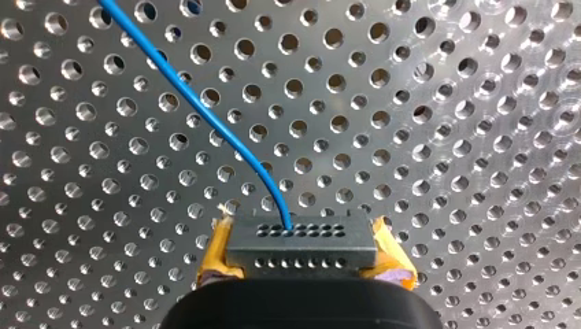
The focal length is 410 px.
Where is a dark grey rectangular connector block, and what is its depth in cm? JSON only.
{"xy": [328, 248], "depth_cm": 11.2}
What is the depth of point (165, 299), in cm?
24.9
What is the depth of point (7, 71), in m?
0.19
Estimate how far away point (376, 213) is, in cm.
22.5
